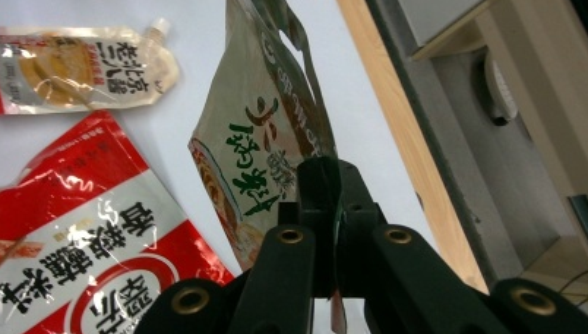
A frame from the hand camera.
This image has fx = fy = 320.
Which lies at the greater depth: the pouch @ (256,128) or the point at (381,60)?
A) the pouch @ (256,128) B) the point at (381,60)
B
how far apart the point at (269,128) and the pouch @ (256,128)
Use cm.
1.2 cm.
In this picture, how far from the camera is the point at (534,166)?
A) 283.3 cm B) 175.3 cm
B
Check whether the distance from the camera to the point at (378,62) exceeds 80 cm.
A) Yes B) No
B
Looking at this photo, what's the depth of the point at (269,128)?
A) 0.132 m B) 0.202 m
A
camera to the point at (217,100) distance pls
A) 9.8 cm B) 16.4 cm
B
